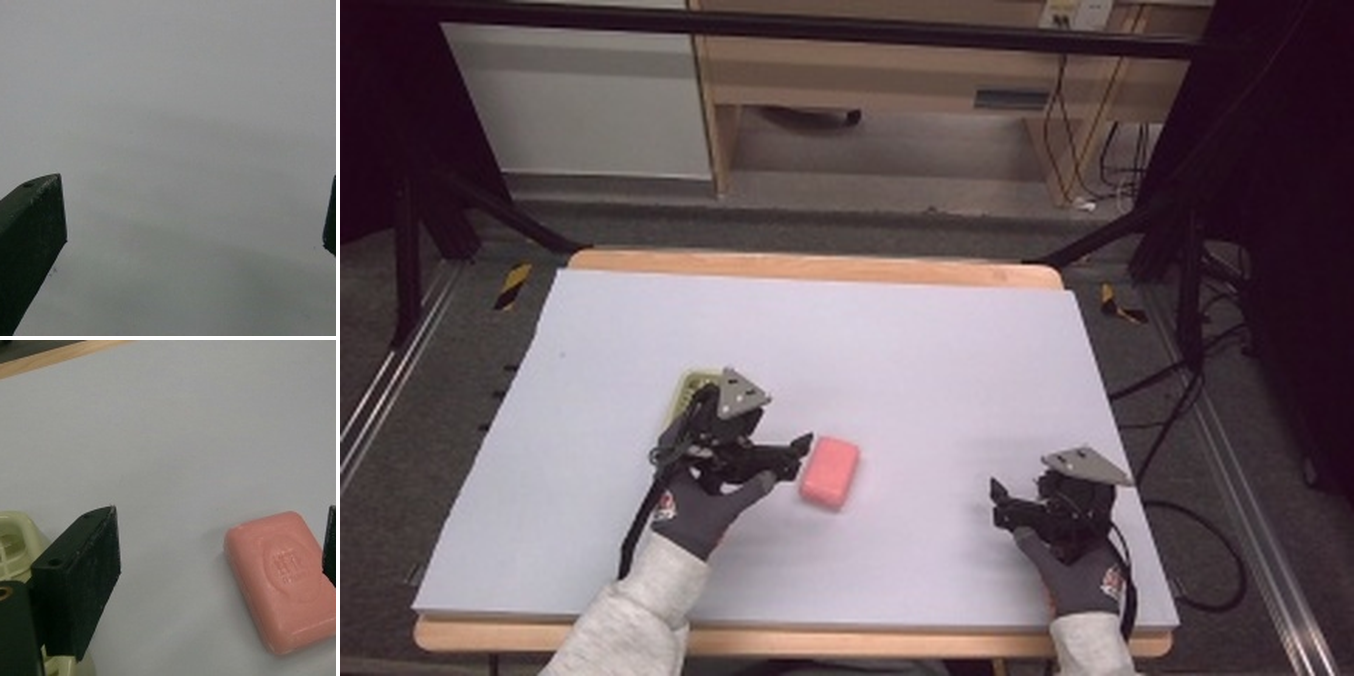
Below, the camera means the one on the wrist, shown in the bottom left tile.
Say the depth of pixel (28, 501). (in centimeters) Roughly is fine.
Estimated at 23 cm.
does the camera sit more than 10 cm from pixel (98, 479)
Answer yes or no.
yes
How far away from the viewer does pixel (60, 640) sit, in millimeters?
I'd estimate 70 mm.
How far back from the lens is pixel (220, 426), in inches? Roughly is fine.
Around 11 in.
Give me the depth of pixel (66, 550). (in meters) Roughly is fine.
0.07 m.
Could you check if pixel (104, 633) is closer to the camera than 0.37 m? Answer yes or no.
yes
